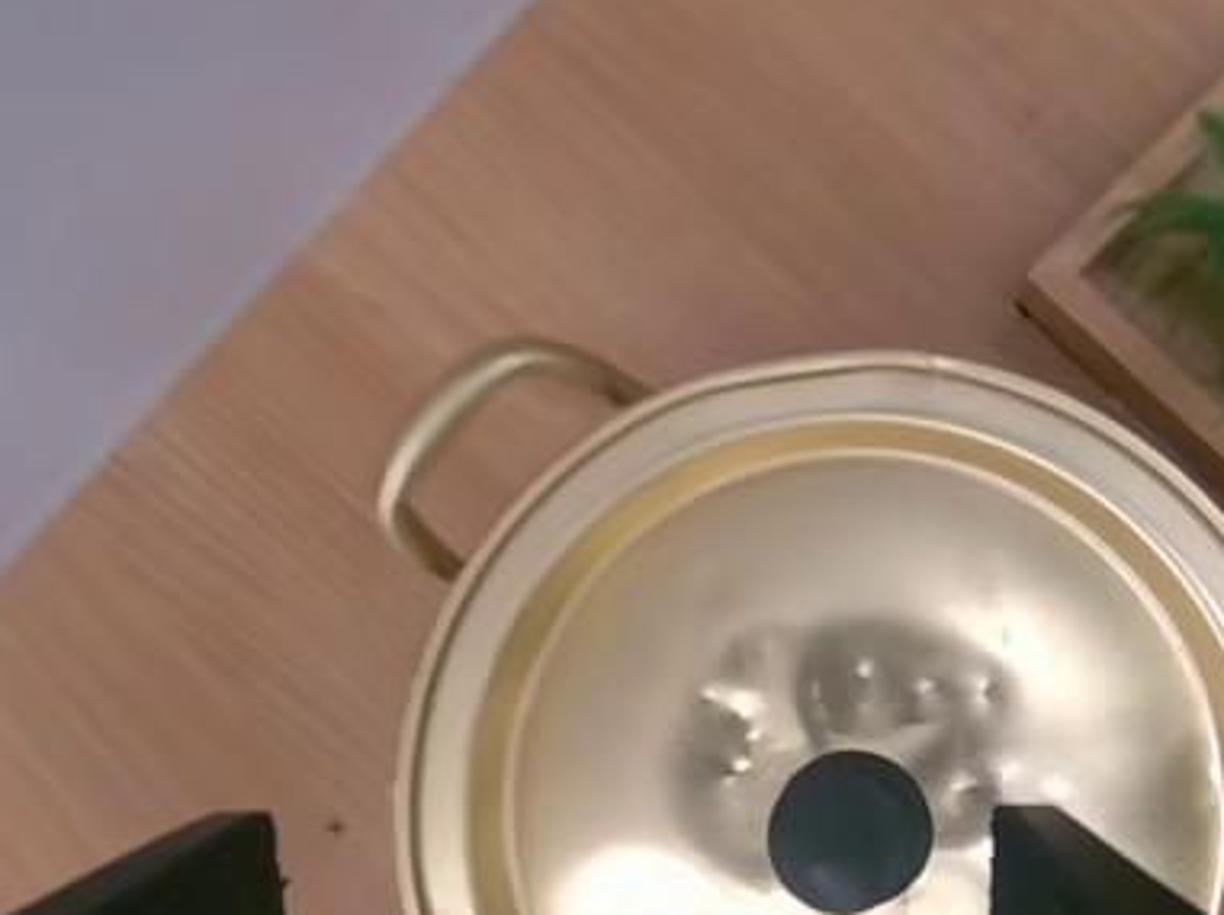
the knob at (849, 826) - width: 2.4 cm
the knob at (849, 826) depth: 17.5 cm
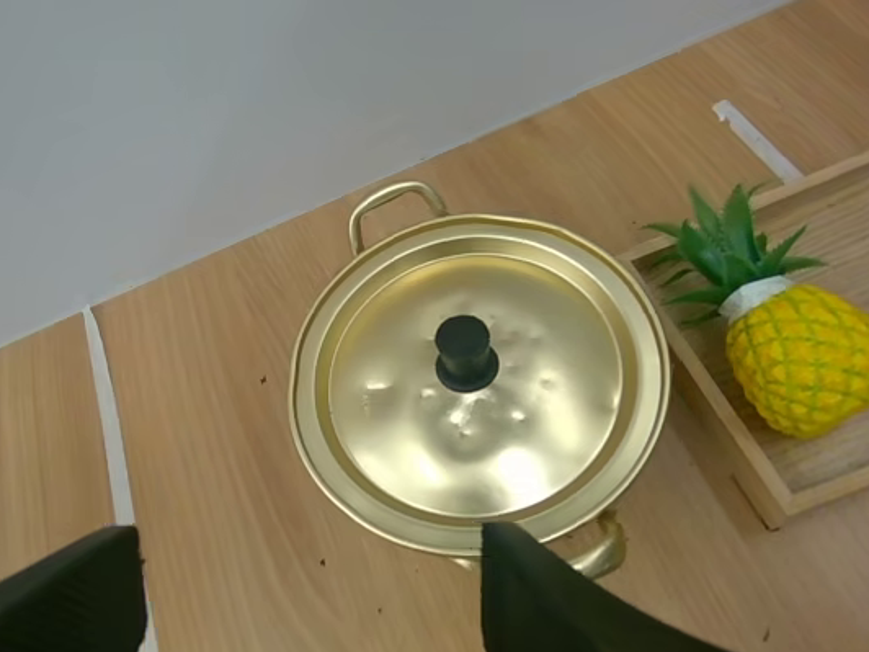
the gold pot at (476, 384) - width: 16.9 cm
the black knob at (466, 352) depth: 26.2 cm
